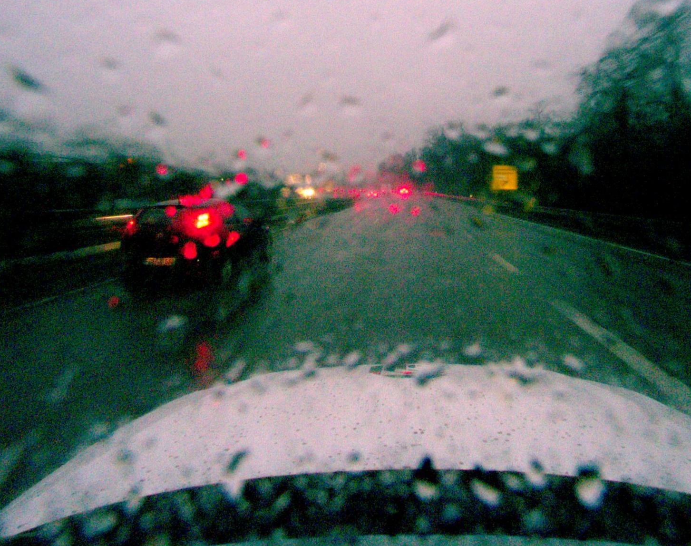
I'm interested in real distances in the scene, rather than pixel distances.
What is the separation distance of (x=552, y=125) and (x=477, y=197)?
31.0 ft

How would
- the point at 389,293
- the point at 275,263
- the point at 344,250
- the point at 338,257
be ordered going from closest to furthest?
the point at 389,293 < the point at 275,263 < the point at 338,257 < the point at 344,250

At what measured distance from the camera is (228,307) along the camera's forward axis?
6.47 meters

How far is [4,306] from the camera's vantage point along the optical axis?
252 inches

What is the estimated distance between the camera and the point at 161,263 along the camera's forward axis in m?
6.27

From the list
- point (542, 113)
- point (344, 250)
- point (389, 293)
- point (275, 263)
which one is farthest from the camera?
point (542, 113)

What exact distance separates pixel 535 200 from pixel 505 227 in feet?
12.0

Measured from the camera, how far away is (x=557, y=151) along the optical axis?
38981 millimetres

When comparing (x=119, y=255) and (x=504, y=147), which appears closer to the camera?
(x=119, y=255)

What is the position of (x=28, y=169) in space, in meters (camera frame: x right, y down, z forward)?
(-18.12, -6.08, 28.49)

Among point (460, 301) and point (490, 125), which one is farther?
point (490, 125)

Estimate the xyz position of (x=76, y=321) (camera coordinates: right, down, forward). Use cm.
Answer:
(-261, 43, 509)

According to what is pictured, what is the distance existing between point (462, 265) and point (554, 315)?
3.82 m

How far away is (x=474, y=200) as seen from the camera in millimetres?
42213

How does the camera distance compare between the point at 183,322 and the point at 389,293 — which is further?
the point at 389,293

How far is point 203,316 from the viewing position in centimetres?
619

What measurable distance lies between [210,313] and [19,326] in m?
2.09

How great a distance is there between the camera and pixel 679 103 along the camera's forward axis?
31.3 m

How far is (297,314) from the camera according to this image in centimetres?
624

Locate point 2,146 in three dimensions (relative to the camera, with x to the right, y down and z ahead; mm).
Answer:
(-18652, -6993, 27036)

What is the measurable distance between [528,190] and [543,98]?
842 centimetres

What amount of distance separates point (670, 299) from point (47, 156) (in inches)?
1268

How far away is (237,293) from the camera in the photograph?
718 centimetres
